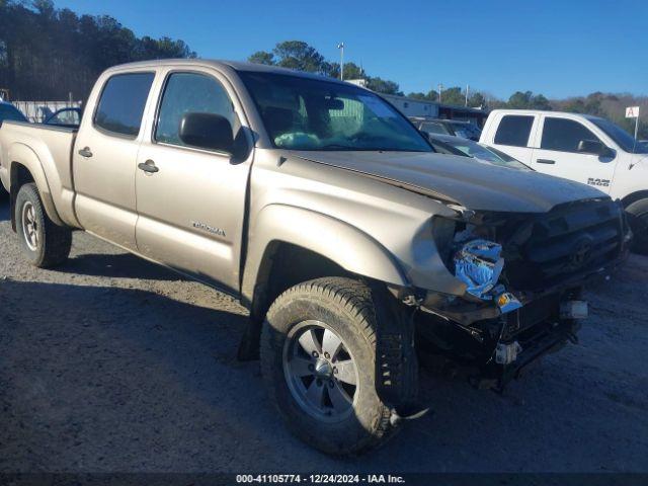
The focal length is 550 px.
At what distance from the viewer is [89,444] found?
2838 mm

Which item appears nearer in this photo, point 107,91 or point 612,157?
point 107,91

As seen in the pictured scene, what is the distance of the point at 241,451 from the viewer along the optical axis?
2877 millimetres

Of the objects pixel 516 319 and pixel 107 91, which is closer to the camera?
pixel 516 319

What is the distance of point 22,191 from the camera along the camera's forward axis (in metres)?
5.61

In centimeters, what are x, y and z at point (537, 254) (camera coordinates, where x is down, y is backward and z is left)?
(6, -269, -104)

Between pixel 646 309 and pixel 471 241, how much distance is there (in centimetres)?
386

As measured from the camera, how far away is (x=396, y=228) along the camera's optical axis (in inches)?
98.9

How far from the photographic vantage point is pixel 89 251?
21.2 feet

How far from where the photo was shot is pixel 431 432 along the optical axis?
3156 mm

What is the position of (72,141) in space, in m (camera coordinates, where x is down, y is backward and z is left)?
(-0.88, -4.79, 2.18)

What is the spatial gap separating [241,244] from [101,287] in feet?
8.42

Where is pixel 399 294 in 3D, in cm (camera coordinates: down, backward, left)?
(23, -245, -33)

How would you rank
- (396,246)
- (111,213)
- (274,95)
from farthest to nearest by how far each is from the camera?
(111,213) > (274,95) > (396,246)

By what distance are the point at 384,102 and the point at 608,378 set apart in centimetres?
269

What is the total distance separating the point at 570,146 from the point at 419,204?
6.97 metres

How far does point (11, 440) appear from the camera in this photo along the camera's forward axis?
9.28ft

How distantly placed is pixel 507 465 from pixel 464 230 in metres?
1.27

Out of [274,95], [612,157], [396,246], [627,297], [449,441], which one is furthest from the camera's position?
[612,157]

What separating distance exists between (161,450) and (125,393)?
2.14 feet

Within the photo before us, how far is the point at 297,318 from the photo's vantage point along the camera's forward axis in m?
2.87

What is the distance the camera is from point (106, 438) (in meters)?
2.90

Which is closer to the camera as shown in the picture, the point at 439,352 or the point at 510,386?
the point at 439,352
